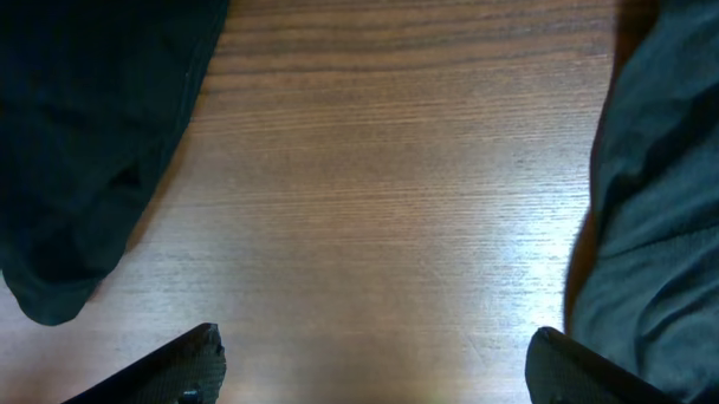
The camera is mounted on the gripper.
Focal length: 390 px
How far must the jaws travel forward to reach the level of the black garment @ [107, 53]? Answer: 15.1 cm
Work out how far left or right the black garment @ [107, 53] is from the claw. Answer: Left by 14.8 cm
In this image, is the dark cloth @ [666, 313] less than 12 cm from the tips of the fingers? Yes or no? Answer: No
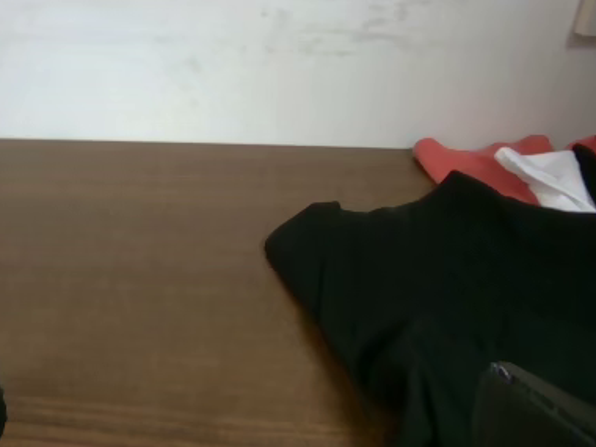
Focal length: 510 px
How far must the jaws travel forward to reach the level of the black garment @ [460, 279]? Answer: 25.1 cm
Work out how far left or right the black garment is from the claw. Answer: Right by 16.5 cm
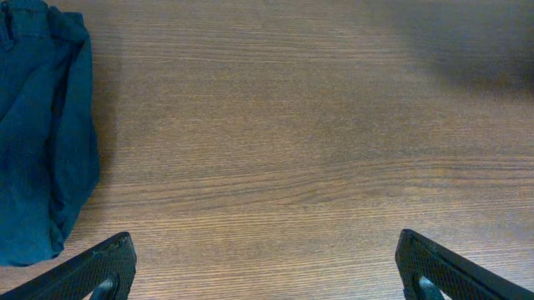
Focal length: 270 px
How far must the jaws travel forward to reach the level of the navy garment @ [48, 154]? Answer: 13.3 cm
Work out how far left or right the navy garment is from the claw. Answer: Left by 18.7 cm
